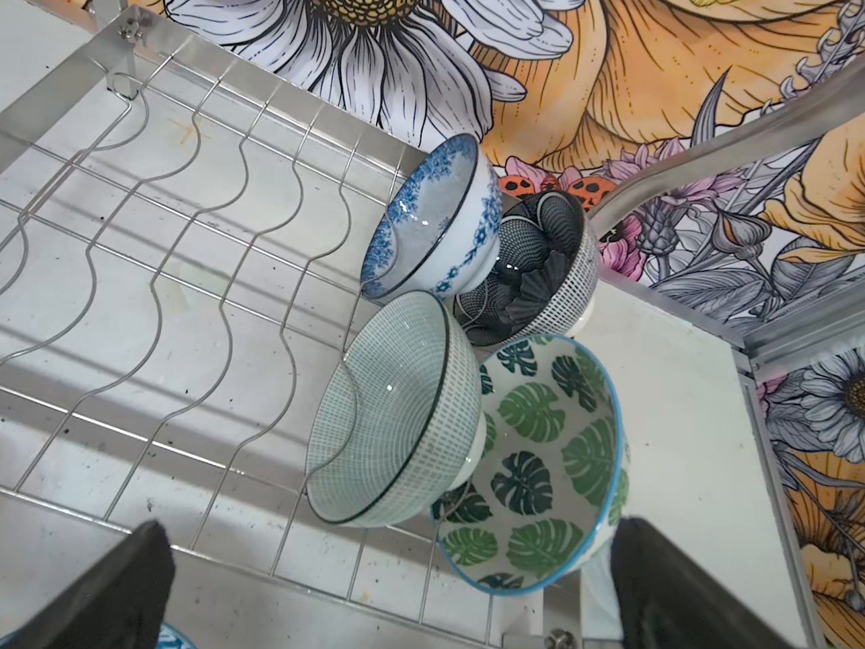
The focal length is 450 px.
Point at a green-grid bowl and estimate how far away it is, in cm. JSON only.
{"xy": [396, 413], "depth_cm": 25.6}
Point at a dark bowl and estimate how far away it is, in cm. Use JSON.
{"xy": [534, 264], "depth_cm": 34.9}
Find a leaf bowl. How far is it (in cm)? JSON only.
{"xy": [541, 460], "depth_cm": 26.7}
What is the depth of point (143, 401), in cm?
26.1
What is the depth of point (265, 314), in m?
0.311
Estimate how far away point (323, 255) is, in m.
0.347
